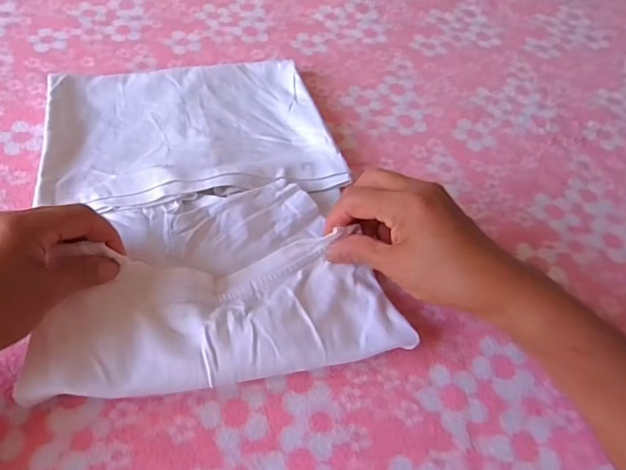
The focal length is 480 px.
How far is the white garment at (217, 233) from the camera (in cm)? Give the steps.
Opposite edges: (29, 339), (418, 339)
True size ~ 31.8 cm
Size in the image = 418 - 29 = 389 px
Depth = focal length * true size / size in the image = 480 * 31.8 / 389 = 39.2 cm
